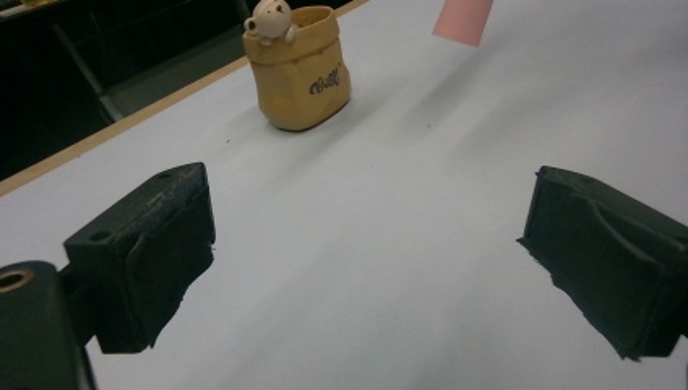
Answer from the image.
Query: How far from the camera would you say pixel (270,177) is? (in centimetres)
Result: 26.1 cm
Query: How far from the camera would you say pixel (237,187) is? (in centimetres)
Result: 26.0 cm
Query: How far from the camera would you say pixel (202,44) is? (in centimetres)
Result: 168.4 cm
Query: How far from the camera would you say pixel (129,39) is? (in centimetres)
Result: 146.2 cm
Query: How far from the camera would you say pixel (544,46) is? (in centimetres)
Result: 33.0 cm
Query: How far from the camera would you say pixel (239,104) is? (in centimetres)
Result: 37.4 cm
